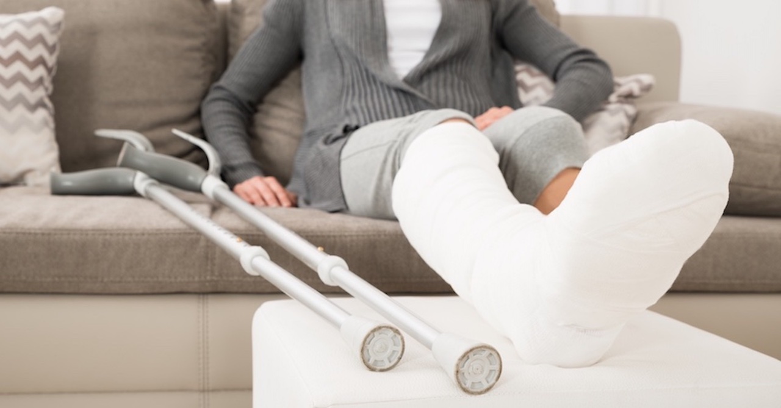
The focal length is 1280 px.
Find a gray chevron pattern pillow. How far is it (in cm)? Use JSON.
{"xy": [600, 120], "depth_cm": 248.2}
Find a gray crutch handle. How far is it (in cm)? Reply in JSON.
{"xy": [164, 168], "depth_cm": 230.8}
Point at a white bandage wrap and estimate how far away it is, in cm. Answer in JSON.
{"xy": [568, 244], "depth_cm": 148.0}
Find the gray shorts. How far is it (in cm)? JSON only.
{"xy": [511, 137], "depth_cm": 204.7}
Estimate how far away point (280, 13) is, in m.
2.52
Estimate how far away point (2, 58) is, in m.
2.39
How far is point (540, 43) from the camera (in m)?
2.60
